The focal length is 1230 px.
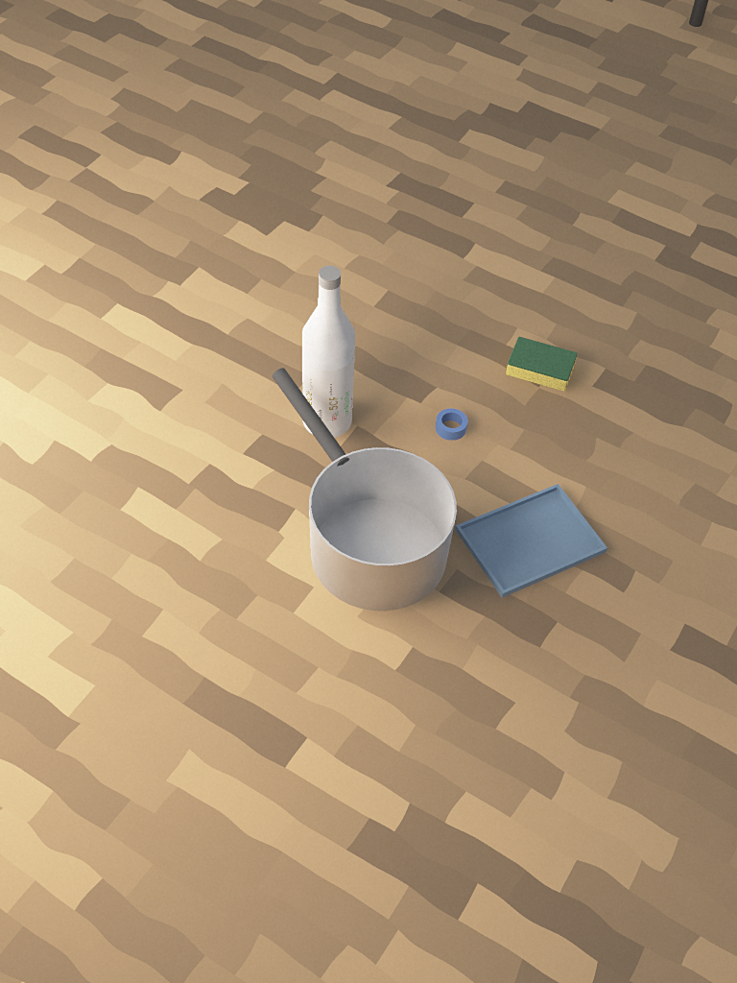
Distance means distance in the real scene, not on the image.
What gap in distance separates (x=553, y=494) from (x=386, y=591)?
33.0 cm

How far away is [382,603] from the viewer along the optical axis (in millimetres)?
1673

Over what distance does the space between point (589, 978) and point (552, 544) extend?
0.603 m

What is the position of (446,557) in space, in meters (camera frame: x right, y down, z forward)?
(0.108, 0.091, 1.696)

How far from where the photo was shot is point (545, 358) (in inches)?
76.98

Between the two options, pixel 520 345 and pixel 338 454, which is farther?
pixel 520 345

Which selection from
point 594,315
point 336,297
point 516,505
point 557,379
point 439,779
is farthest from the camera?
point 594,315

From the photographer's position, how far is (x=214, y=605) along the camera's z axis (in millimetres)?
1684

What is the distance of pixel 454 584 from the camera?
1720mm

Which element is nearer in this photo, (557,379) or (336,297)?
(336,297)

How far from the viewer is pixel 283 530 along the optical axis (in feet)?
5.794

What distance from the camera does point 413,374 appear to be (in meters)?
1.963

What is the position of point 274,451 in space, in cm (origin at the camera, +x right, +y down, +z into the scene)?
(-14.2, -6.0, 185.5)

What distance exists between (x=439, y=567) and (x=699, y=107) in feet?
4.217

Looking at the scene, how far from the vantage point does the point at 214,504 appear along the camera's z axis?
1.790 m

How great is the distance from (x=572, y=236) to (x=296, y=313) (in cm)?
52.9

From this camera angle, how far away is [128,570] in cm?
171.4
